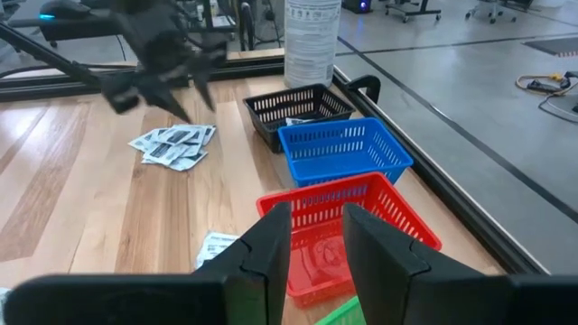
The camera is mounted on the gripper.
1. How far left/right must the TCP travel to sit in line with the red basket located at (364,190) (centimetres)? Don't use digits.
right by eight centimetres
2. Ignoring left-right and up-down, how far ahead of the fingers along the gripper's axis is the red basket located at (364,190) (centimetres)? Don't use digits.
twenty-two centimetres
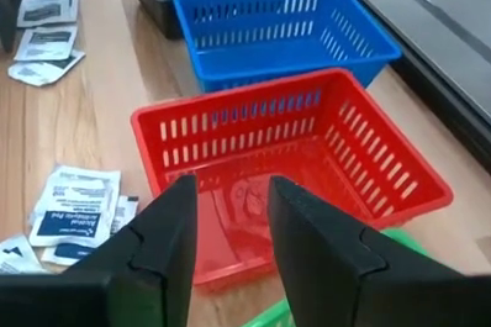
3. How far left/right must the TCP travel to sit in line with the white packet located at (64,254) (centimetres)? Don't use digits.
left by nine centimetres
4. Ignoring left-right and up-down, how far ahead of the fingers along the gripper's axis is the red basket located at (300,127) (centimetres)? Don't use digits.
eighteen centimetres
